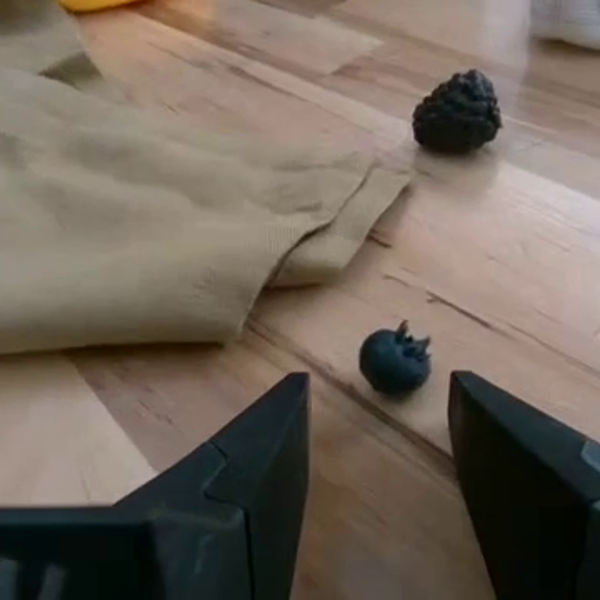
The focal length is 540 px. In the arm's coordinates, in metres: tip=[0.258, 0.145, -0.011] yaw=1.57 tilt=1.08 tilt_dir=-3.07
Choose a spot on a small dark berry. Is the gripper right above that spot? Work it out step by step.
Small dark berry: at (394, 355)
Spot straight below the gripper: (390, 405)
Gap right in the picture ≈ 0.002 m
Gap up in the picture ≈ 0.007 m
Picture right, in the arm's axes = (cos(yaw), sin(yaw)) = (cos(1.57), sin(1.57)) = (0.001, 1.000)
Picture up, in the arm's axes = (-sin(yaw), cos(yaw)) = (-1.000, 0.001)
Move = gap right × picture right + gap up × picture up = 0.002 × (0.001, 1.000) + 0.007 × (-1.000, 0.001) = (-0.007, 0.002) m
New position = tip + move = (0.258, 0.145) + (-0.007, 0.002) = (0.251, 0.147) m
Distance to move = √((-0.007)² + 0.002²) = 0.007 m
Lined up (within 0.02 m)? 0.007 < 0.02, so yes
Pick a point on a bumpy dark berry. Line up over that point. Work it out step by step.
Bumpy dark berry: at (455, 114)
Spot straight below the gripper: (390, 405)
Gap right in the picture ≈ 0.027 m
Gap up in the picture ≈ 0.092 m
Picture right, in the arm's axes = (cos(yaw), sin(yaw)) = (cos(1.57), sin(1.57)) = (0.001, 1.000)
Picture up, in the arm's axes = (-sin(yaw), cos(yaw)) = (-1.000, 0.001)
Move = gap right × picture right + gap up × picture up = 0.027 × (0.001, 1.000) + 0.092 × (-1.000, 0.001) = (-0.092, 0.027) m
New position = tip + move = (0.258, 0.145) + (-0.092, 0.027) = (0.166, 0.172) m
Distance to move = √((-0.092)² + 0.027²) = 0.096 m
Lined up to begin with (within 0.02 m)? 0.096 ≥ 0.02, so no
